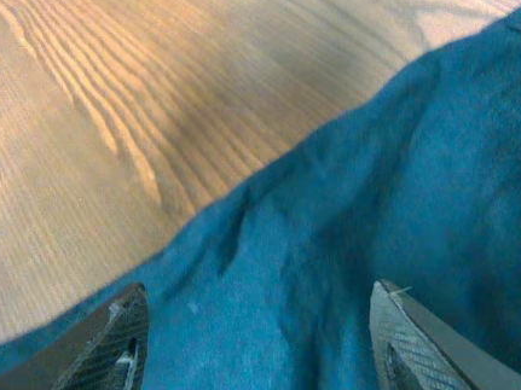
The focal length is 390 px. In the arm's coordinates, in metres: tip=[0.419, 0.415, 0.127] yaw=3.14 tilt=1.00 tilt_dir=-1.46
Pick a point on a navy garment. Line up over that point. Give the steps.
Navy garment: pixel (462, 192)
Going straight down, the gripper lands at: (300, 367)
Gap right in the image ≈ 0.102 m
Gap up in the image ≈ 0.092 m
Image right, in the arm's axes = (cos(yaw), sin(yaw)) = (cos(3.14), sin(3.14)) = (-1.000, 0.002)
Image up, in the arm's axes = (-sin(yaw), cos(yaw)) = (-0.002, -1.000)
Move = gap right × image right + gap up × image up = 0.102 × (-1.000, 0.002) + 0.092 × (-0.002, -1.000) = (-0.102, -0.092) m
Goal = tip + move = (0.419, 0.415) + (-0.102, -0.092) = (0.317, 0.323) m
Length of the move = √((-0.102)² + (-0.092)²) = 0.137 m
Already lined up (within 0.02 m)? 0.137 ≥ 0.02, so no
